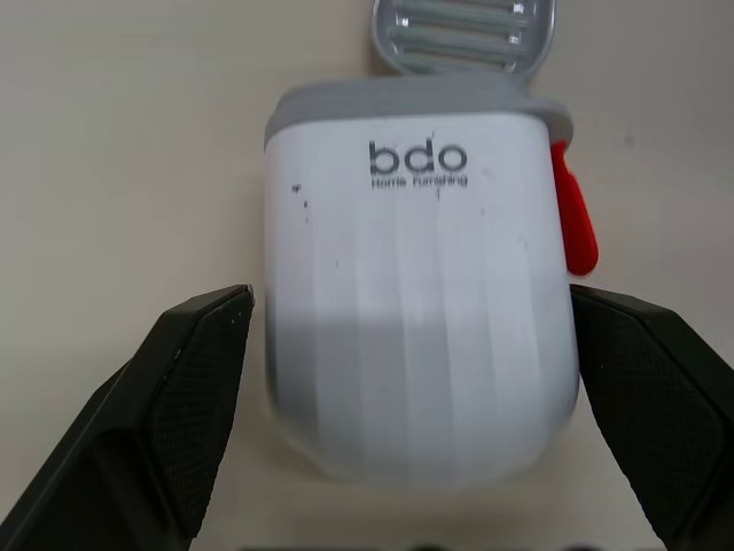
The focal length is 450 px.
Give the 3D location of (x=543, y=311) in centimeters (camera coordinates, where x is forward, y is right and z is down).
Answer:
(8.1, 3.2, 0.7)

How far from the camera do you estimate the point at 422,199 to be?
8.5 centimetres

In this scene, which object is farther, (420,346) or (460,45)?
(460,45)

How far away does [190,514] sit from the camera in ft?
0.22

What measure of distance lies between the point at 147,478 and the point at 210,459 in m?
0.01

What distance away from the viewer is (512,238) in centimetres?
8.4

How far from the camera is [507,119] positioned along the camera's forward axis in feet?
0.30

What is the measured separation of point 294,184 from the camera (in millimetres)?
89

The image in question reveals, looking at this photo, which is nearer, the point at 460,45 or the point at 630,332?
the point at 630,332

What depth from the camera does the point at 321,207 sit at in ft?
0.28

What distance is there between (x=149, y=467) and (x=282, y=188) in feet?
0.18

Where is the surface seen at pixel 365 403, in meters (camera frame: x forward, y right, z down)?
(0.076, 0.000, 0.022)

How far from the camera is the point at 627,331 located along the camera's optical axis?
7.4 cm

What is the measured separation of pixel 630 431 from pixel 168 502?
7.4 centimetres

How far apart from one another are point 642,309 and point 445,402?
0.04 m

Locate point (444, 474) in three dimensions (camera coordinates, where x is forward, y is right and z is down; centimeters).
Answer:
(7.6, 1.3, 3.4)

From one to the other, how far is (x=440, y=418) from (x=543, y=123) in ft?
0.21

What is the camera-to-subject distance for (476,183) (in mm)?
86

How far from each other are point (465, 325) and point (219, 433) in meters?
0.05

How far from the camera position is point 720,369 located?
0.06 metres
